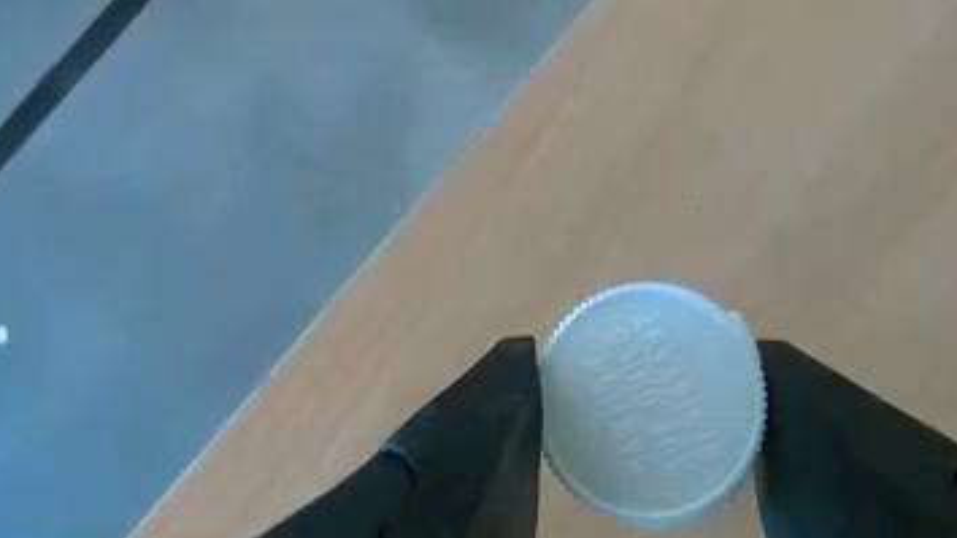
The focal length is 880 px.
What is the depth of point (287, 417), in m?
0.168
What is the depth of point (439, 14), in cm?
130.9
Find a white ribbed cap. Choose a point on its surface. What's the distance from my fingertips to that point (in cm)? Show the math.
Where the fingertips would meet: pixel (660, 384), depth ≈ 11.0 cm
White ribbed cap: pixel (655, 382), depth ≈ 9.5 cm
Forward = object depth - fingertip depth = 9.5 - 11.0 = -1.5 cm
Right of the fingertips ≈ -0.2 cm
Down from the fingertips ≈ -0.3 cm
Total distance = √(forward² + right² + down²) = √((-1.5)² + (-0.2)² + (-0.3)²) = 1.5 cm
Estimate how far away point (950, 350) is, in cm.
14.3
